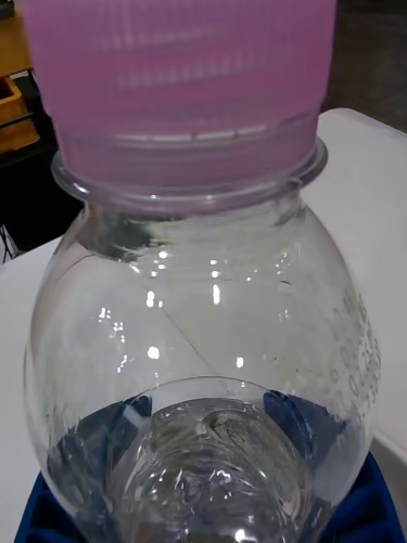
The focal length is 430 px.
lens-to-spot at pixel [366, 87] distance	2743 mm
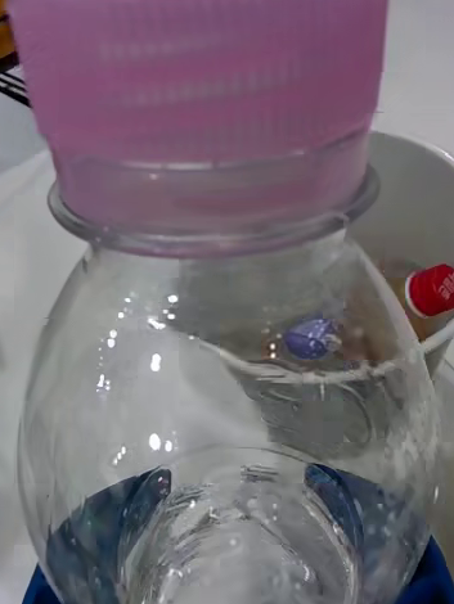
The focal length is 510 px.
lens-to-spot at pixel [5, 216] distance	768 mm
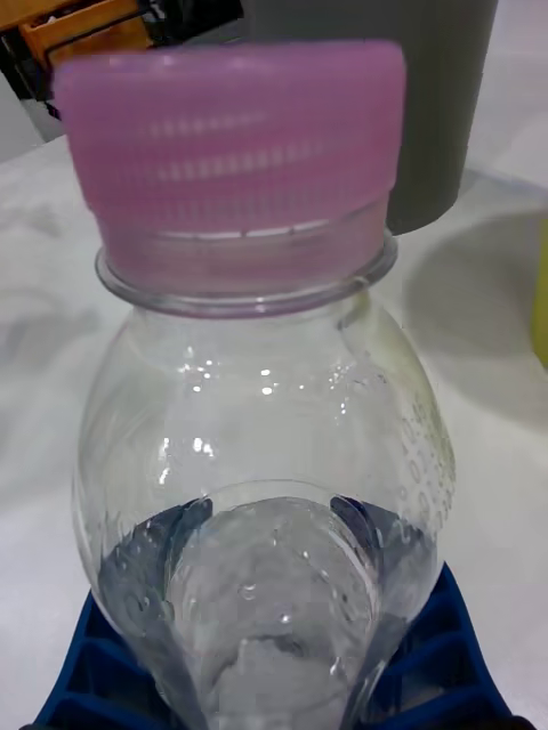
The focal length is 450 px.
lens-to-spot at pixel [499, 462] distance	262 mm
